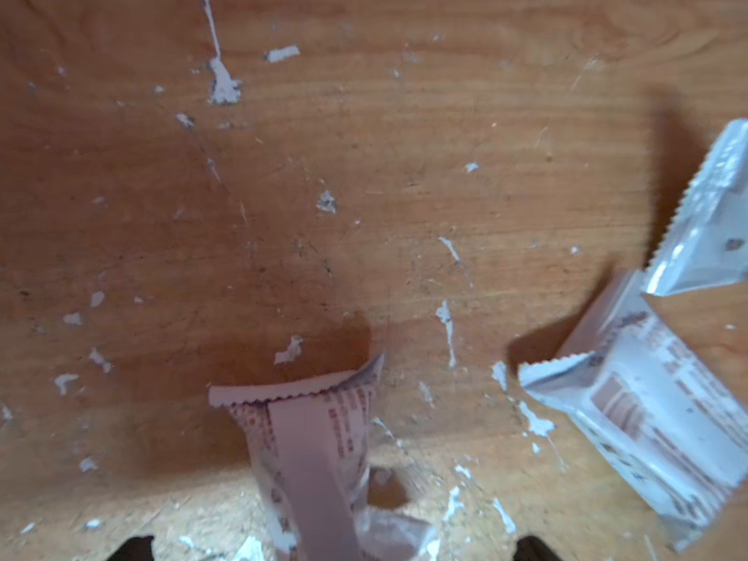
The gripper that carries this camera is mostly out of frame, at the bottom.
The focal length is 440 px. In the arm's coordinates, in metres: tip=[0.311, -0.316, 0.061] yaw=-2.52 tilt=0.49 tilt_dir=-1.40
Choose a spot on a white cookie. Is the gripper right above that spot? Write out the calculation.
White cookie: at (318, 471)
Going straight down, the gripper lands at: (315, 526)
Error right in the image ≈ 0.001 m
Error up in the image ≈ 0.012 m
Image right, in the arm's axes = (cos(yaw), sin(yaw)) = (cos(-2.52), sin(-2.52)) = (-0.813, -0.582)
Image up, in the arm's axes = (-sin(yaw), cos(yaw)) = (0.582, -0.813)
Move = error right × image right + error up × image up = 0.001 × (-0.813, -0.582) + 0.012 × (0.582, -0.813) = (0.006, -0.010) m
New position = tip + move = (0.311, -0.316) + (0.006, -0.010) = (0.317, -0.326) m
Length of the move = √(0.006² + (-0.010)²) = 0.012 m
Lined up (within 0.02 m)? 0.012 < 0.02, so yes
